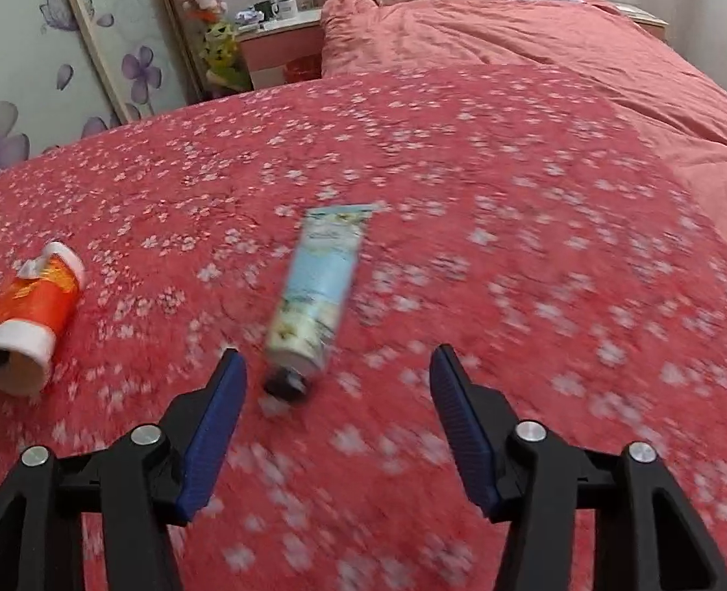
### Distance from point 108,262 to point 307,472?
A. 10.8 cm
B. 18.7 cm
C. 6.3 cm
B

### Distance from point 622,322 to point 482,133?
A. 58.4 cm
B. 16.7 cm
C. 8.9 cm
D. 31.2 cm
B

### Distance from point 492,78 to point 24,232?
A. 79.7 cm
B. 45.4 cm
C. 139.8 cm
B

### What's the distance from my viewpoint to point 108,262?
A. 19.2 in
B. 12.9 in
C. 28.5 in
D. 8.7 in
D

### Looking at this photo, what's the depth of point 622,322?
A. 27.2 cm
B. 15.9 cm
B

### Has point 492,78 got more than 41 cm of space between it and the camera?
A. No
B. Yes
A

